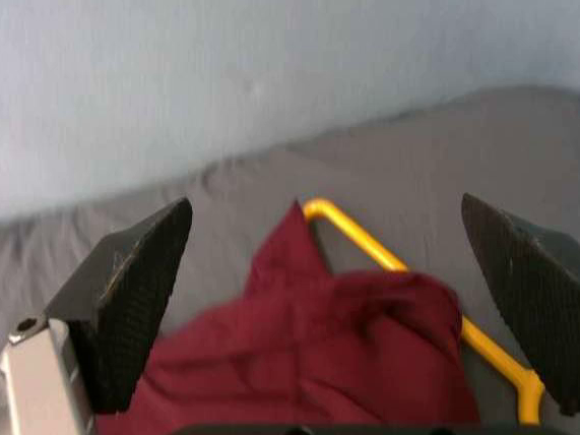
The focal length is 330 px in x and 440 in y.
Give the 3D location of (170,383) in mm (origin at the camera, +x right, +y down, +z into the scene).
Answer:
(-99, 103, 276)

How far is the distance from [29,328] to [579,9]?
0.384 metres

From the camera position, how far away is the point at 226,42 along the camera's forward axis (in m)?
0.354

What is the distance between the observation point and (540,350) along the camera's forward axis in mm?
84

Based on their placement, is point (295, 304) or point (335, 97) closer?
point (295, 304)

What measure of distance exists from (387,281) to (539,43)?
22.8 centimetres

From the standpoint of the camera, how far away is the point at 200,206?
43.0 centimetres

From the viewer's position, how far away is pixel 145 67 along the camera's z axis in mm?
392

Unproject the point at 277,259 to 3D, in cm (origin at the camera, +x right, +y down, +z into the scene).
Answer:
(-1.1, 3.0, 31.3)

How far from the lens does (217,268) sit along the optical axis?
361 millimetres

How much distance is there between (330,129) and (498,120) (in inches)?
7.12

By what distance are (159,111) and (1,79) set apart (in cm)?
21.5

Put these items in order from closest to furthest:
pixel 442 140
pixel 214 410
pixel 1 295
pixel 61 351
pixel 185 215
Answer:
pixel 61 351, pixel 185 215, pixel 214 410, pixel 442 140, pixel 1 295

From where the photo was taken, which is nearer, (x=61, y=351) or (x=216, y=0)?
(x=61, y=351)

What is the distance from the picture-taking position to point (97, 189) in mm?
562

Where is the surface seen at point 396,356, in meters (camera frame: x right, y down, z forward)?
(0.078, 0.075, 0.238)

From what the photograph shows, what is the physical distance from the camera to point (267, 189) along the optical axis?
1.290 ft

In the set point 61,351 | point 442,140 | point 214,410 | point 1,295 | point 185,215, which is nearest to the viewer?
point 61,351

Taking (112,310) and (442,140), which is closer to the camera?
(112,310)

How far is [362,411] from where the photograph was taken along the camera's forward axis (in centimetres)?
22.7

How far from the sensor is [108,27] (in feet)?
1.199

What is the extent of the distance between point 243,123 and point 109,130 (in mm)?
203

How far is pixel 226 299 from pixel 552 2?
35.9 cm
